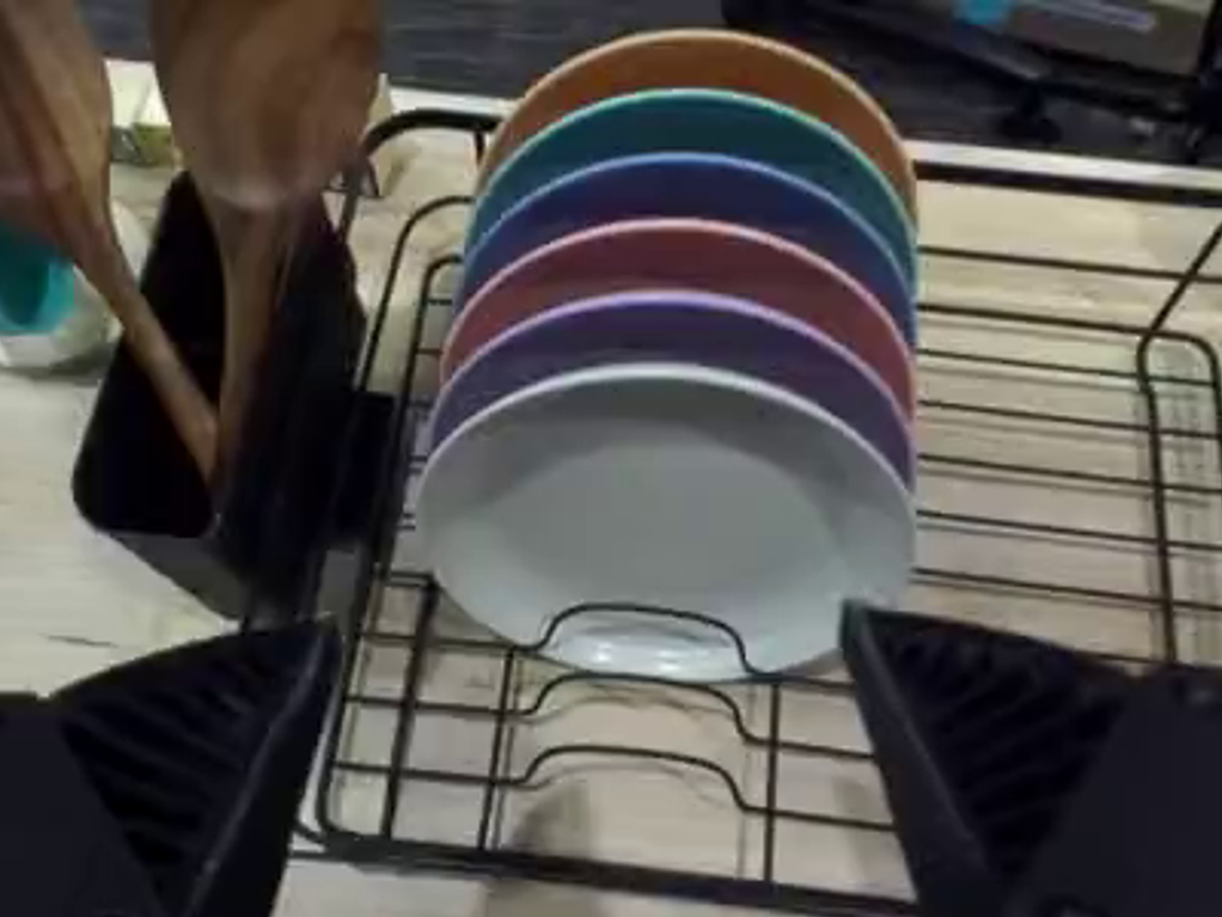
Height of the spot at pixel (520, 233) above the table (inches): 5.6
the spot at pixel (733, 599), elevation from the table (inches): 1.7
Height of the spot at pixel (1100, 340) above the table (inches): 0.0
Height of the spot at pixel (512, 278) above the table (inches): 5.7
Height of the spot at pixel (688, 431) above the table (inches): 4.9
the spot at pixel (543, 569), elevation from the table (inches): 2.0
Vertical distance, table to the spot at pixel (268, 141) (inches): 6.9
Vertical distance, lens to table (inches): 17.9
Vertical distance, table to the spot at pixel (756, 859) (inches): 0.0
